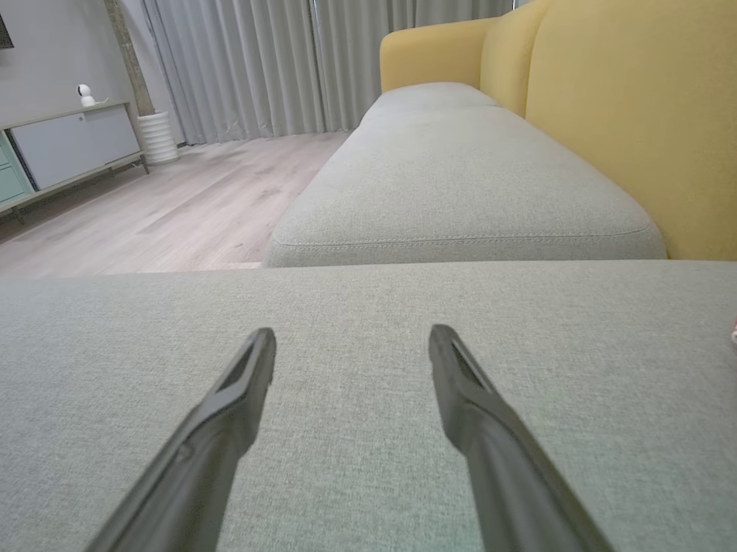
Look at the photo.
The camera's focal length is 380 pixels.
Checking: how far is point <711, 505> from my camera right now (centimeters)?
14.7 centimeters.
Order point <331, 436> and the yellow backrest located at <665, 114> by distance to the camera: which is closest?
Point <331, 436>.
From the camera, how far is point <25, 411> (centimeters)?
21.7 centimeters.
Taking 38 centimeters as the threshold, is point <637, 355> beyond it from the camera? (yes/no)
No.
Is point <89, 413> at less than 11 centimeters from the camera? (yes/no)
No.
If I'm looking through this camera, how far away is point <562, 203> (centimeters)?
53.3 centimeters.
